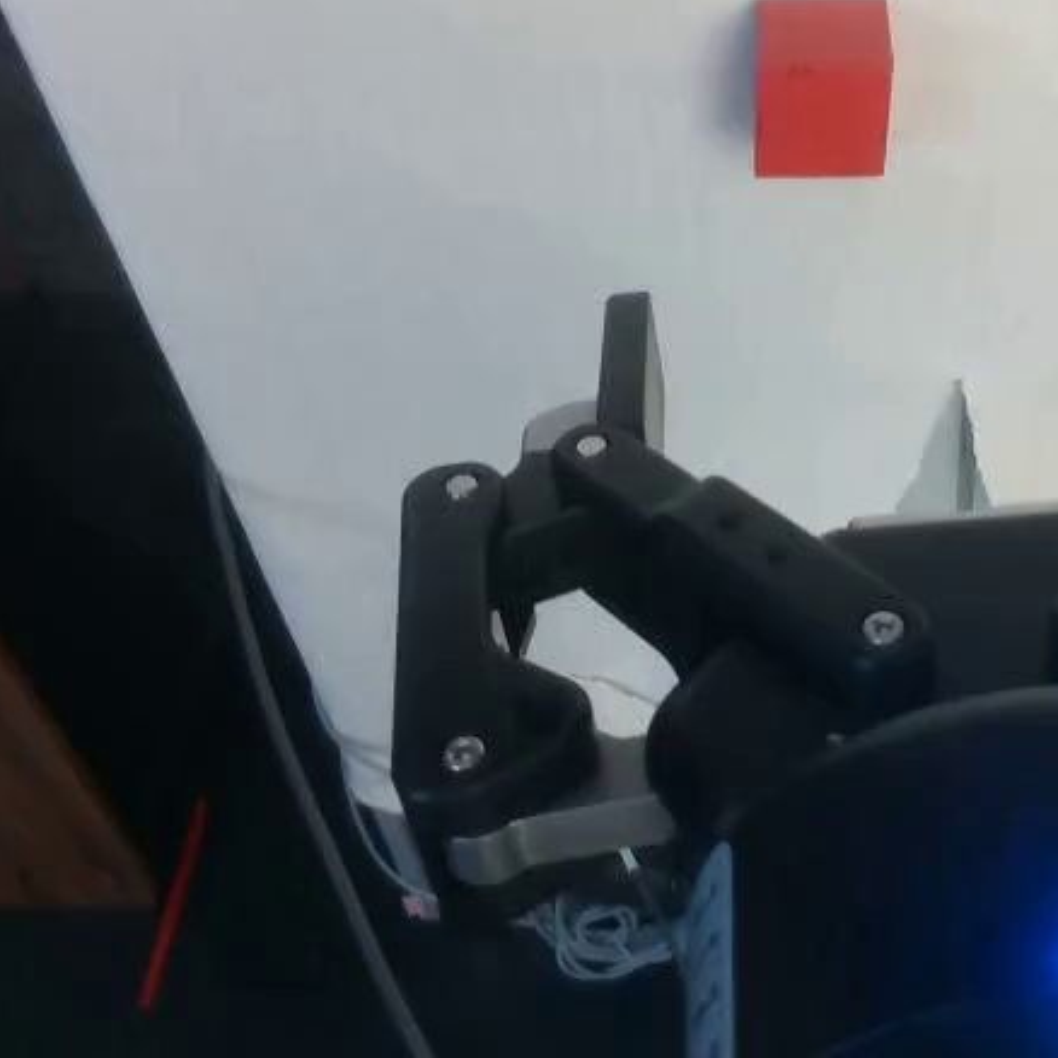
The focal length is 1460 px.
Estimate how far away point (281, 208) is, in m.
0.638
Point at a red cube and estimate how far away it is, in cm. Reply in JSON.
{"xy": [822, 44], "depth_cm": 53.5}
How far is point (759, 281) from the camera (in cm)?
65.8
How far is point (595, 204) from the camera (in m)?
0.631
